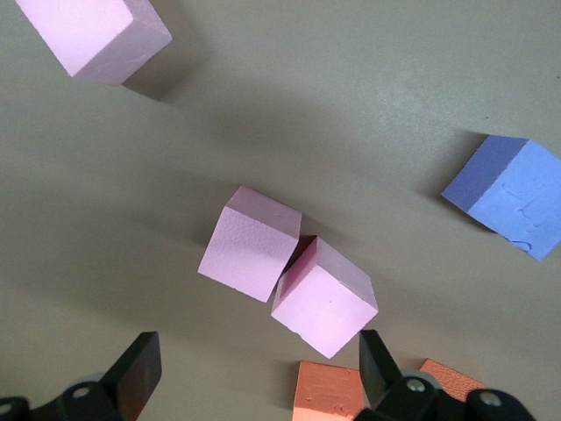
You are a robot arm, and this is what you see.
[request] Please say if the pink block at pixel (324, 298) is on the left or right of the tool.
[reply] Right, that's it.
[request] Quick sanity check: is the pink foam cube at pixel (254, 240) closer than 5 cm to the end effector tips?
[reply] Nope.
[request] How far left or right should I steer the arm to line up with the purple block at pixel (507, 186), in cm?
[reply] From here, 15.8 cm right.
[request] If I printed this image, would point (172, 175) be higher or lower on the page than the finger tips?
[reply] In the image, point (172, 175) appears higher than the finger tips.
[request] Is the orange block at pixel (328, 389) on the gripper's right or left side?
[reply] Pretty sure it's right.
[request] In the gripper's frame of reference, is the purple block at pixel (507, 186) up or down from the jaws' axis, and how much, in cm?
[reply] Shift 6.9 cm up.
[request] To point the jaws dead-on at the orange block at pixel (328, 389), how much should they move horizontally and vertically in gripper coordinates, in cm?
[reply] You'd move 5.5 cm right and 12.3 cm down.
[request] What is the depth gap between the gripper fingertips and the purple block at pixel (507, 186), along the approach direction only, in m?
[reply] 0.062 m ahead.
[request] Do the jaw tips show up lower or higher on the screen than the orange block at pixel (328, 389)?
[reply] In the picture, the jaw tips appear higher than the orange block at pixel (328, 389).
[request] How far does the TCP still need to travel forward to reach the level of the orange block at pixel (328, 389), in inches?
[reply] About 5.4 in.
